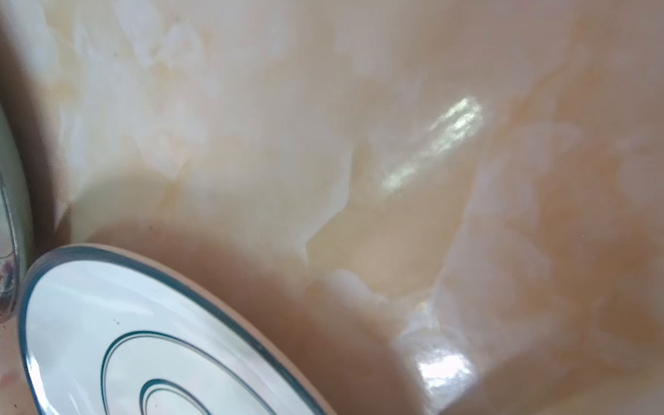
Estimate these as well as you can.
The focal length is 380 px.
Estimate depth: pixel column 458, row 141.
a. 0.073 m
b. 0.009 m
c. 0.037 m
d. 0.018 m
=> a. 0.073 m
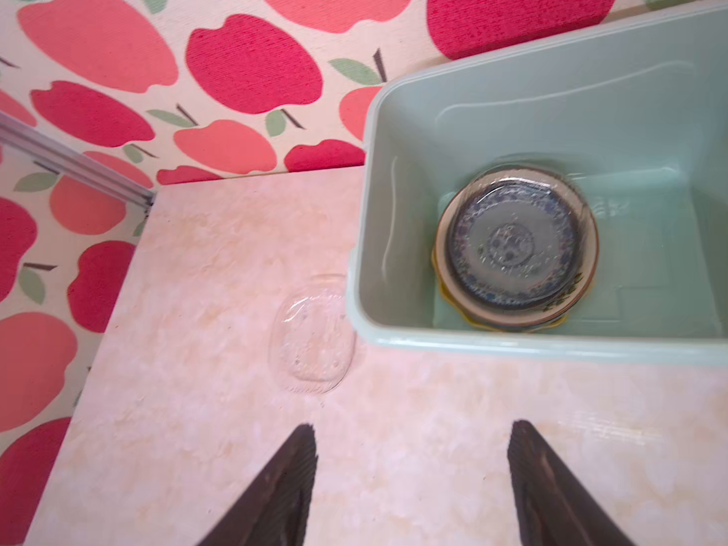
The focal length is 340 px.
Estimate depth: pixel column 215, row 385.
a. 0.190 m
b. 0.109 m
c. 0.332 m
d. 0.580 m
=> d. 0.580 m
